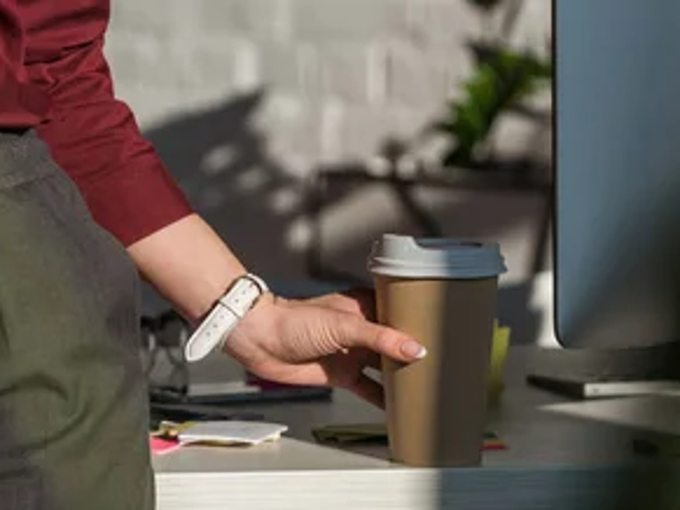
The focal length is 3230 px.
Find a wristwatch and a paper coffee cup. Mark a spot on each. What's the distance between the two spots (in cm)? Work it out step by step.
Wristwatch: pixel (225, 316), depth ≈ 213.7 cm
Paper coffee cup: pixel (449, 338), depth ≈ 213.4 cm
Difference across the image ≈ 14.9 cm
Depth difference = 213.7 − 213.4 = 0.3 cm
Total distance = √(difference across the image² + depth difference²) = √(14.9² + 0.3²) = 14.9 cm
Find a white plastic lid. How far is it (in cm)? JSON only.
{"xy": [435, 258], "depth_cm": 211.0}
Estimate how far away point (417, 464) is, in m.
2.154
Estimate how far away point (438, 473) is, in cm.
213.4
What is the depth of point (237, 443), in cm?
224.8
